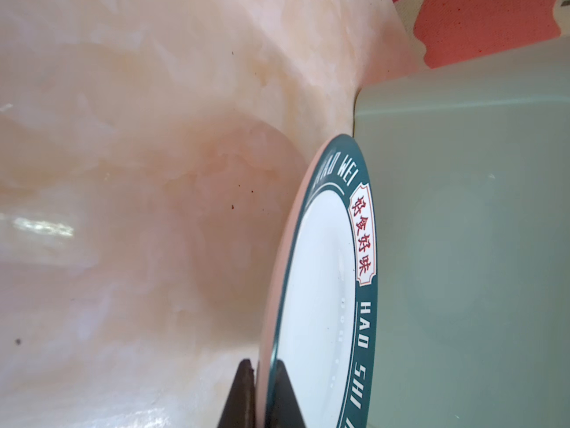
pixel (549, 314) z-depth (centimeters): 19.0
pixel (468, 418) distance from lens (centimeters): 22.5
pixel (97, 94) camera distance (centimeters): 10.6
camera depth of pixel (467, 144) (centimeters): 21.0
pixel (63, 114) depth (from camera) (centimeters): 9.8
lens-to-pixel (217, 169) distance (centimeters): 15.6
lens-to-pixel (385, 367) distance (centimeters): 26.5
